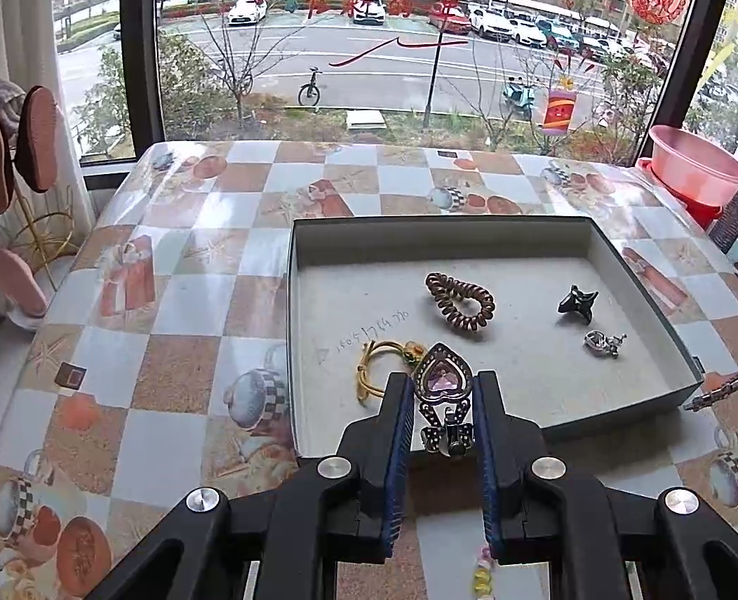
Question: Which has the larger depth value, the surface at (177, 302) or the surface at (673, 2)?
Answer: the surface at (673, 2)

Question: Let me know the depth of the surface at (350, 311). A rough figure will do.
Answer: about 33 cm

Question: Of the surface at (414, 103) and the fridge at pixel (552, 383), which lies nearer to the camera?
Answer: The camera can't see the fridge from here.

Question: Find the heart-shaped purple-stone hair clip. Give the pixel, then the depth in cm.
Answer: (443, 382), 13 cm

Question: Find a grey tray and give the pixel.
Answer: (533, 262)

